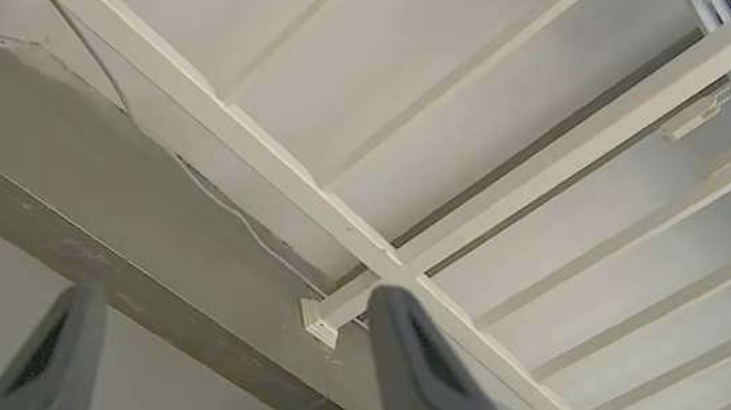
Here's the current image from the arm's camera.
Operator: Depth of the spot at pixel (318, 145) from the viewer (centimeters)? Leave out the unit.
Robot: 119
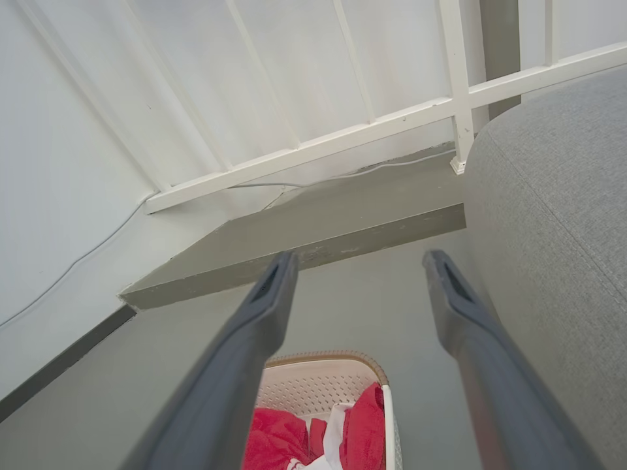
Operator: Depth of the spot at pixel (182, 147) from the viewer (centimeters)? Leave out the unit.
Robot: 95
